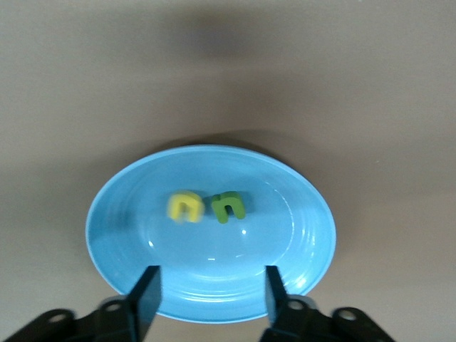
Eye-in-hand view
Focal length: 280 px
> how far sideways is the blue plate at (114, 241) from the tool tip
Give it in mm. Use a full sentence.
To line the gripper up with the blue plate at (114, 241), it needs to move 85mm left.
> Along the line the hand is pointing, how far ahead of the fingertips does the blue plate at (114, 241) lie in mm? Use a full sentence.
The gripper's remaining advance to be level with the blue plate at (114, 241) is 63mm.
